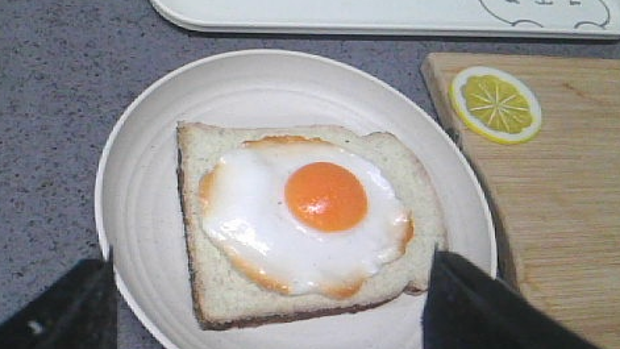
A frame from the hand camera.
I need the width of the bread. A rough figure will do. Tell me briefly.
Answer:
Just about 13 centimetres.
Say how far the lemon seen at (496, 106) is from the bread seen at (228, 299). A rough figure will do. Tell me briefly.
Answer:
The distance is about 21 centimetres.
Which is the more distant of the bread and the lemon seen at (496, 106)? Tell me briefly.
Answer:
The lemon, by depth.
